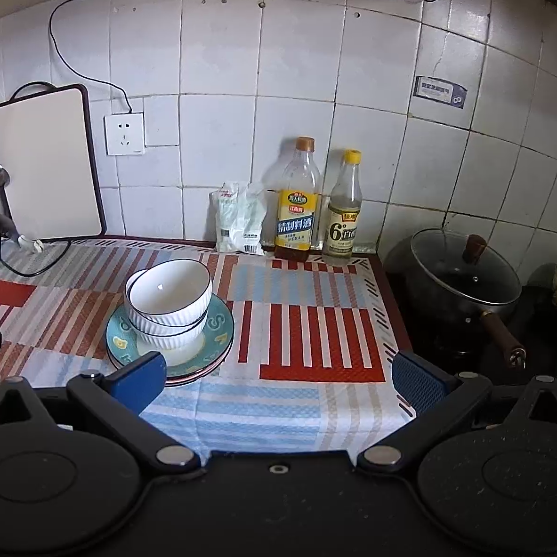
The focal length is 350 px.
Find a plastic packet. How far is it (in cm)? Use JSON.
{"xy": [240, 204], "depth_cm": 71.5}
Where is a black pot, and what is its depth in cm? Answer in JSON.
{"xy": [460, 283], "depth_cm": 55.4}
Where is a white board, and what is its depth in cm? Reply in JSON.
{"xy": [42, 132], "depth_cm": 56.8}
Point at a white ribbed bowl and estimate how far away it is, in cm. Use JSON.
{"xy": [170, 294], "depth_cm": 48.1}
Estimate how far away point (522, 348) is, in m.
0.369
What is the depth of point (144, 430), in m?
0.064
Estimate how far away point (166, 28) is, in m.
0.497
